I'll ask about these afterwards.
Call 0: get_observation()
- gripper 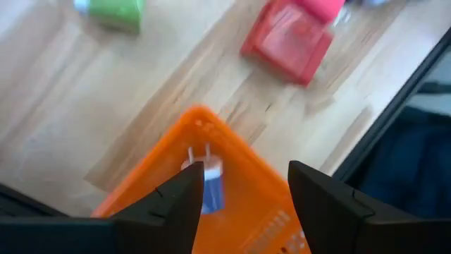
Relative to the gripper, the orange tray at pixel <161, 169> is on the left.
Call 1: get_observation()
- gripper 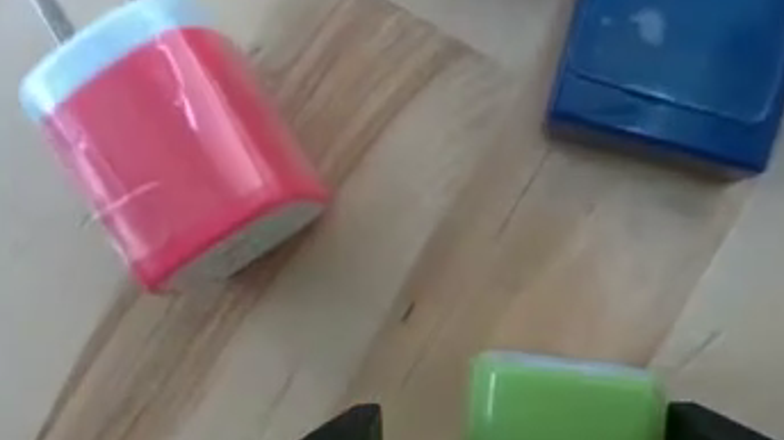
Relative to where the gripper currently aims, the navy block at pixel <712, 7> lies 2.5cm to the right and 5.9cm up.
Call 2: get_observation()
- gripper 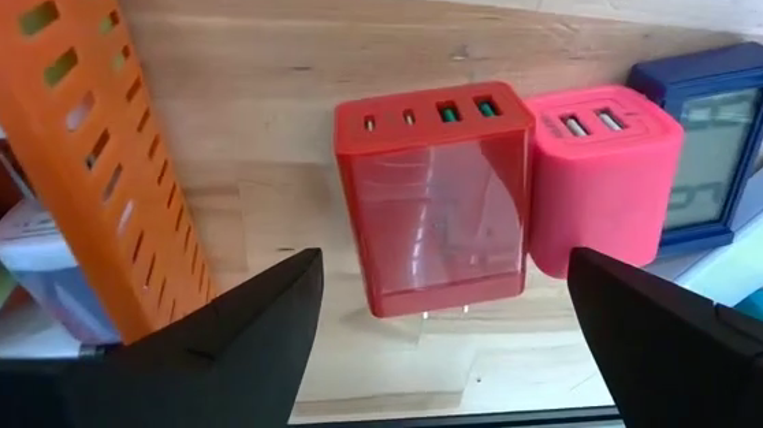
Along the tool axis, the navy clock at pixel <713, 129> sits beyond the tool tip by 1.8cm.
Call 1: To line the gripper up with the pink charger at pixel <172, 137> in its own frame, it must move 4.2cm up.
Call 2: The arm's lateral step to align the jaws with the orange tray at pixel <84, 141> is 6.2cm to the left.
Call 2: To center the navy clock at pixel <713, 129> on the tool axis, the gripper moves 7.0cm to the right and 3.0cm up.
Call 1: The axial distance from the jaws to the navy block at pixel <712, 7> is 1.6cm.
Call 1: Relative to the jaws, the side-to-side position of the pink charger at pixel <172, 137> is 4.8cm to the left.
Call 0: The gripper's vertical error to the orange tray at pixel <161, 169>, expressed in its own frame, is 3.0cm down.
